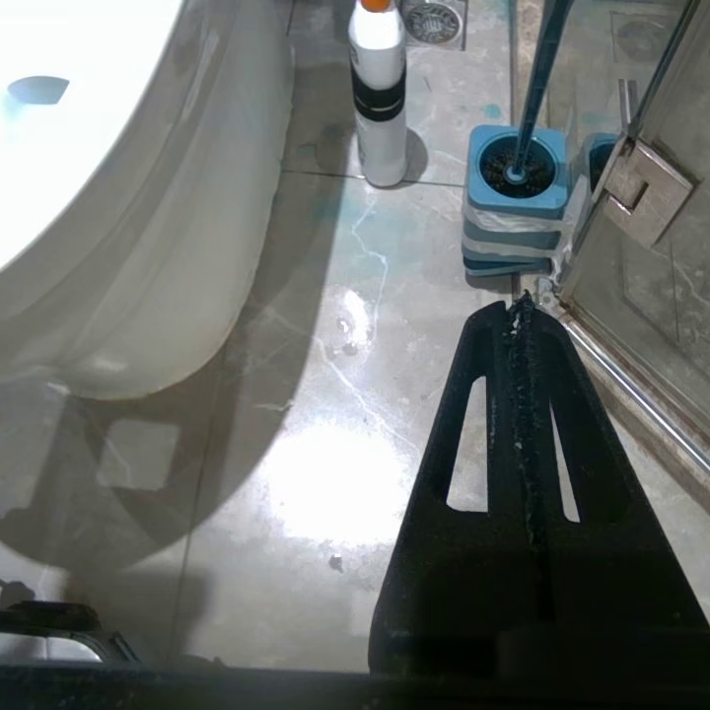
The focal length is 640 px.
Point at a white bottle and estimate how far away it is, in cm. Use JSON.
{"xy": [379, 40], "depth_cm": 61.4}
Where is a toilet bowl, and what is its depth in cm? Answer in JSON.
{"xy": [103, 195], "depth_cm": 36.5}
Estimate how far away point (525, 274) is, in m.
0.736
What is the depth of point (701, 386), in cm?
62.9
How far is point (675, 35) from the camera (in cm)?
39.0
